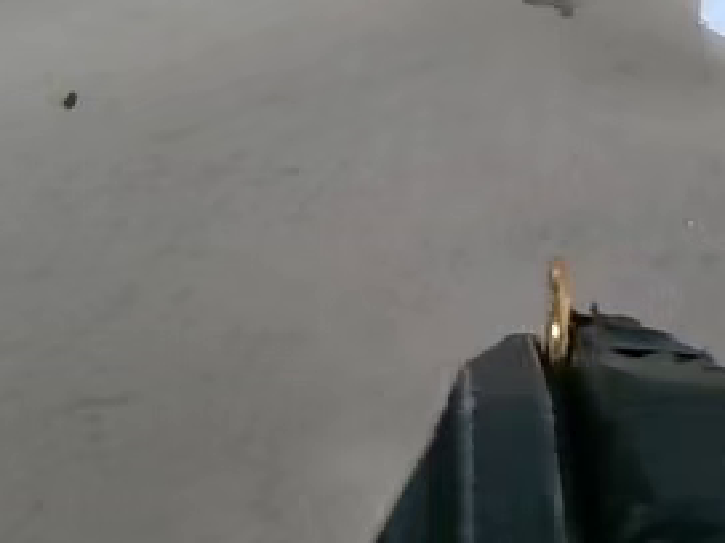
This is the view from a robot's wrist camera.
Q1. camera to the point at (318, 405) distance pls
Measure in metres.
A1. 0.134

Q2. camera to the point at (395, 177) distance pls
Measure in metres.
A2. 0.156

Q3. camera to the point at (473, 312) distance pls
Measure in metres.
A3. 0.138

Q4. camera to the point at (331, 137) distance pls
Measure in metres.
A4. 0.164

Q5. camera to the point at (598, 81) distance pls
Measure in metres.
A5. 0.160

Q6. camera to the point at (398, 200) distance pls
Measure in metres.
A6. 0.153

